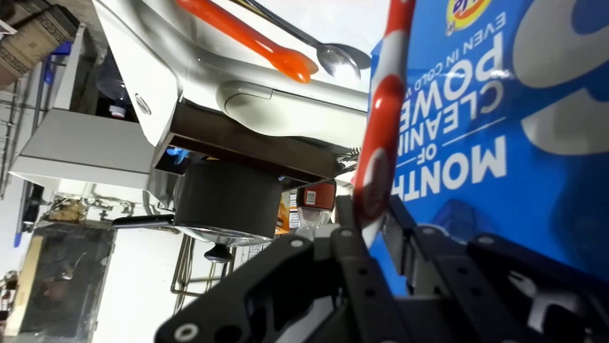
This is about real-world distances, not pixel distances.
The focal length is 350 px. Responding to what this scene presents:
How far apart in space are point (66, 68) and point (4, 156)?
659 millimetres

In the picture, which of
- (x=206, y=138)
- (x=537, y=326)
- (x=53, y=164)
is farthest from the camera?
(x=53, y=164)

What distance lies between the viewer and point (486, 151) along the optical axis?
16.8cm

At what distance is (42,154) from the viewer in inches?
61.44

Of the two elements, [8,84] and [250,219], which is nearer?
[250,219]

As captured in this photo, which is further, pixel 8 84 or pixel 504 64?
pixel 8 84

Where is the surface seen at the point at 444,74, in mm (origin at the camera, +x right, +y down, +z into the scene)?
(83, -61, 213)

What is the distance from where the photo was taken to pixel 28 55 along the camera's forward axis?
1707mm

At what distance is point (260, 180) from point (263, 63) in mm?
267

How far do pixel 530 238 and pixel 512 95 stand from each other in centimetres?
6.5

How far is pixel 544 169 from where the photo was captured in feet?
0.45

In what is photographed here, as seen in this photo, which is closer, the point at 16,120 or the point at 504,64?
the point at 504,64

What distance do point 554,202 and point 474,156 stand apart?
0.161 ft

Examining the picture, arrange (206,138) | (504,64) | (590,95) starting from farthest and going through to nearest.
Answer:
(206,138), (504,64), (590,95)

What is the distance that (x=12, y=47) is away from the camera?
164.8 cm

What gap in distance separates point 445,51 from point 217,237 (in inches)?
19.66

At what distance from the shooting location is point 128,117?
6.061ft

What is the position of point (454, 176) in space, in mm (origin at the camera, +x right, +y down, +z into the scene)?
(79, 1, 187)

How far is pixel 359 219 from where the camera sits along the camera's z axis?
0.15 metres

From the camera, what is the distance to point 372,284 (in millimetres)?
93

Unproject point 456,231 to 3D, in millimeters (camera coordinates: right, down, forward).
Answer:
(75, 29, 177)

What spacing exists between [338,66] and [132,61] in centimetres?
33.7

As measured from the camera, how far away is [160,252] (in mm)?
2080
